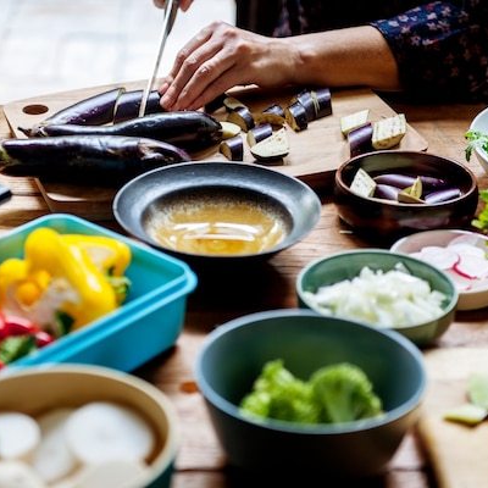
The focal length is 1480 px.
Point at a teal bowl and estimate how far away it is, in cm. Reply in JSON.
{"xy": [305, 358], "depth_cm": 108.1}
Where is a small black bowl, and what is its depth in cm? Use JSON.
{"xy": [217, 193], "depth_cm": 132.8}
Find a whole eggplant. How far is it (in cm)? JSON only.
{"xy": [82, 157], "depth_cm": 135.7}
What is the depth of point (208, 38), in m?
1.600
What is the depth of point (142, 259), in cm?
116.3
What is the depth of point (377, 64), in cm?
162.2
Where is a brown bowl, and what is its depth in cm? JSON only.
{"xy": [401, 214], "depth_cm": 128.8}
